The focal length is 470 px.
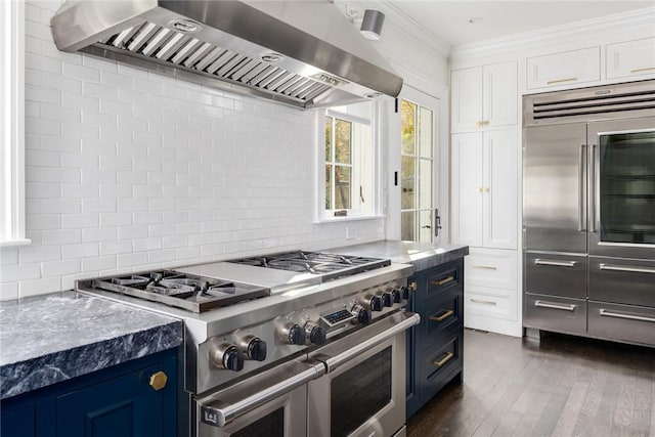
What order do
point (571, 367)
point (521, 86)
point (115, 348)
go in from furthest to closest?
point (521, 86) → point (571, 367) → point (115, 348)

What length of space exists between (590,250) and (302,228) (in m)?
2.56

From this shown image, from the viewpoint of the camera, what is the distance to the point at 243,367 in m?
1.39

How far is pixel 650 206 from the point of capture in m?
3.70

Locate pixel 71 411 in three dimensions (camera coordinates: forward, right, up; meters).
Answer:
(1.08, -0.59, -0.45)

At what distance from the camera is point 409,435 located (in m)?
2.50

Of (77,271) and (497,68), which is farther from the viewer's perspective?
(497,68)

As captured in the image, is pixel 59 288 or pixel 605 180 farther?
pixel 605 180

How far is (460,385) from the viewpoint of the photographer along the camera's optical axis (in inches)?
124

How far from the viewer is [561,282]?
159 inches

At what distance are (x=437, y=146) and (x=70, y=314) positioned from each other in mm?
3721

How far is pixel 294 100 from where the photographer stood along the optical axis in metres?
2.69

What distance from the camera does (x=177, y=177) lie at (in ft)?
6.82

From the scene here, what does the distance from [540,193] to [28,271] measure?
3.85 meters

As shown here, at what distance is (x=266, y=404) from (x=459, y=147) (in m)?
3.65

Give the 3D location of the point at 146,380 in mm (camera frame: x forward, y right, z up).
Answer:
(1239, -475, -426)

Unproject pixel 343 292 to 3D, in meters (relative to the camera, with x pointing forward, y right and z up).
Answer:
(1.86, 0.06, -0.29)

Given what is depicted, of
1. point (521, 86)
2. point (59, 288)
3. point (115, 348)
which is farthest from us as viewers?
point (521, 86)

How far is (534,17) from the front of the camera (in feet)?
12.6

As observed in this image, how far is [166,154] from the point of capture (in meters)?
2.02

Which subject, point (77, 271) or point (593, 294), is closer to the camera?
point (77, 271)

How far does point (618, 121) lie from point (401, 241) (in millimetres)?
1994

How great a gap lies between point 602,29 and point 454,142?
1.49 meters
